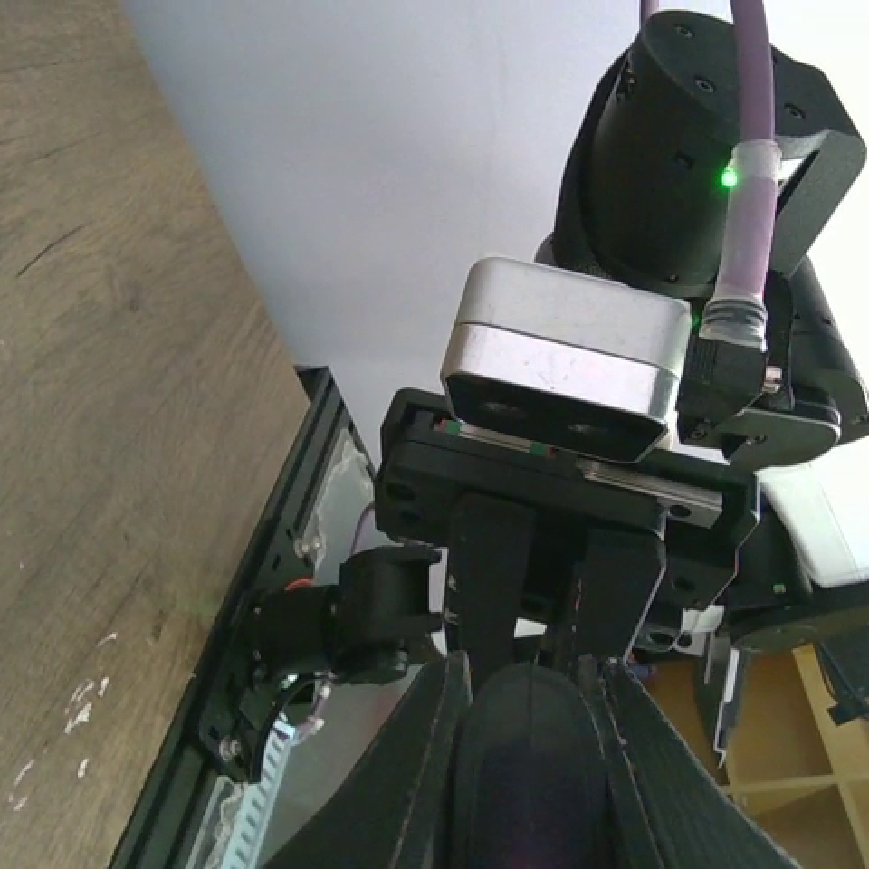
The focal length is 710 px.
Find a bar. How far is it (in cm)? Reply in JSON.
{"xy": [522, 772], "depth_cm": 6.5}
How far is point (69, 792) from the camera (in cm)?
35.0
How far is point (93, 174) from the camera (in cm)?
44.5
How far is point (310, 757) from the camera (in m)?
0.58
